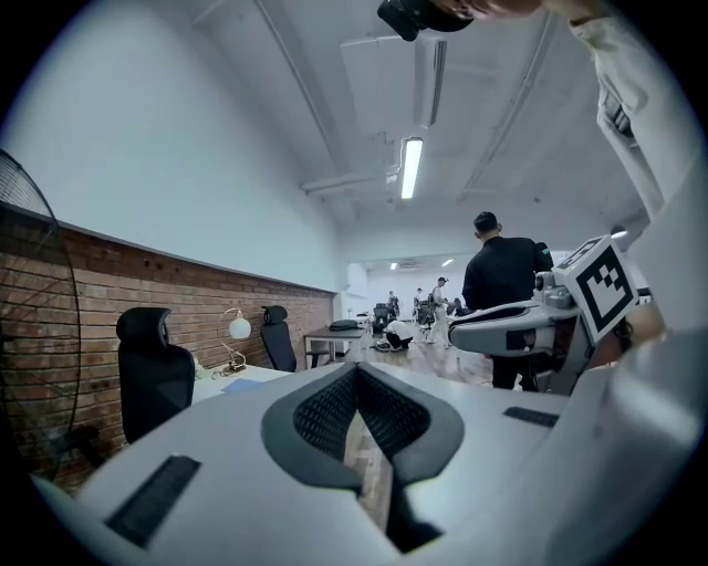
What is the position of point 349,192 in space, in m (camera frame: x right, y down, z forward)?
(-0.103, -1.564, 2.680)

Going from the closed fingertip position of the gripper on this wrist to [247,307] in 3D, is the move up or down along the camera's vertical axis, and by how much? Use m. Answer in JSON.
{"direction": "down", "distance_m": 0.155}

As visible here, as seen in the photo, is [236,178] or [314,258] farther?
[314,258]

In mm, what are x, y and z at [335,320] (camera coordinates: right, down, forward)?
(-408, 778, 3489)

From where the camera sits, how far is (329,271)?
302.8 centimetres

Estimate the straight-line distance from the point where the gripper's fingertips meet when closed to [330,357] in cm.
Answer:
336.1

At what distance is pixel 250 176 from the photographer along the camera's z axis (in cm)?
112.7

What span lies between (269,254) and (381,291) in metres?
4.716

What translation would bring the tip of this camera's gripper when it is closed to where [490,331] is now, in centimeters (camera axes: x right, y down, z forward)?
(11.1, -1.1, 1.1)

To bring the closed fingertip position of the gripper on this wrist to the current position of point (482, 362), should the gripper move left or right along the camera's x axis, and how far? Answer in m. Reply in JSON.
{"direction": "right", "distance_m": 2.244}

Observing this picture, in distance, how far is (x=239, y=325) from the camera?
86.4 cm

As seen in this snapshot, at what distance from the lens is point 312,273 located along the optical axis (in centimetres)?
233.2

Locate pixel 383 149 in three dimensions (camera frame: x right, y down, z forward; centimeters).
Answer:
(40.3, -191.3, 200.4)

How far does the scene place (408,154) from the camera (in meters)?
1.621

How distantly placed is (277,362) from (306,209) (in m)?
1.943

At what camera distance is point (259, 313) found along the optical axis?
141.6cm

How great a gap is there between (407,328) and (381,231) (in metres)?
2.235

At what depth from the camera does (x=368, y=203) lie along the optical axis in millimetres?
3342

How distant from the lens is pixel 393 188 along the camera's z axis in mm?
2537

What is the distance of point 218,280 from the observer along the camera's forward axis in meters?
1.012

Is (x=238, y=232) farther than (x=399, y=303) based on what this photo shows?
No

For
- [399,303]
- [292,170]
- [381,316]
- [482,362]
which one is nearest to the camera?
[292,170]

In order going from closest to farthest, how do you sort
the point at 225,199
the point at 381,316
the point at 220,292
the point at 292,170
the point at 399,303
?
the point at 225,199 → the point at 220,292 → the point at 292,170 → the point at 381,316 → the point at 399,303

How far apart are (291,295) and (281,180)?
1.336 metres

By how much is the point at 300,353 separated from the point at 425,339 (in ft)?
11.944

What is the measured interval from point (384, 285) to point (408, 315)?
4.390 feet

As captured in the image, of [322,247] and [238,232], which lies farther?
[322,247]
